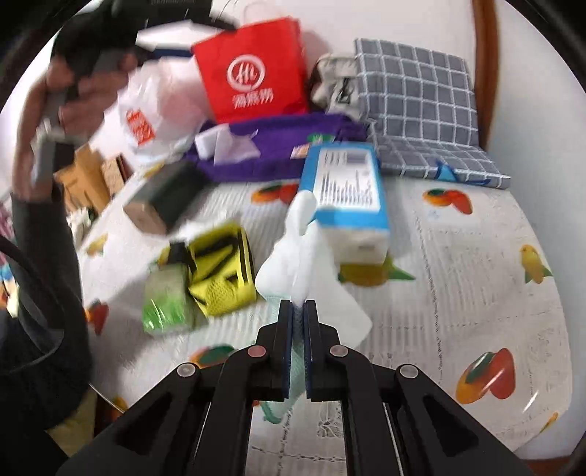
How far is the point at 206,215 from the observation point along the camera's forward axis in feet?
1.037

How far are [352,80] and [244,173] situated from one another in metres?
0.304

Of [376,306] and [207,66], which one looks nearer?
[376,306]

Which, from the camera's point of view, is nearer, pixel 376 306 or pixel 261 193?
pixel 376 306

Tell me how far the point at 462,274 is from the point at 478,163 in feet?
0.774

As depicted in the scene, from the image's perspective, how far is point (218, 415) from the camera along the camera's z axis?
0.151ft

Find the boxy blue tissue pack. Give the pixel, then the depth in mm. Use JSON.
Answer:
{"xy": [344, 190], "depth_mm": 212}

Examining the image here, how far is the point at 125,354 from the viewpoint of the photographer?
18.6cm

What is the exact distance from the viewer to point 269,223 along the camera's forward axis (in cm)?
28.3

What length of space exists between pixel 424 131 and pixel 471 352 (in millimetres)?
398

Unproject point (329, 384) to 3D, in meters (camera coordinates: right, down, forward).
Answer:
(0.011, 0.045, 0.065)

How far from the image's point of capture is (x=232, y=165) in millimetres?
330

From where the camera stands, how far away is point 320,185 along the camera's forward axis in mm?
222

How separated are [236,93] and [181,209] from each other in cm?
30.6

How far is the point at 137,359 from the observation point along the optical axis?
18.3 centimetres

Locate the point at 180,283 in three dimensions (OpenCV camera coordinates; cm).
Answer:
(-12.3, 3.6, 21.1)

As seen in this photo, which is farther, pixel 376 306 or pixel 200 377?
pixel 376 306

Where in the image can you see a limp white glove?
(300, 264)

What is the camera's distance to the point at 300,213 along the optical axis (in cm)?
16.2
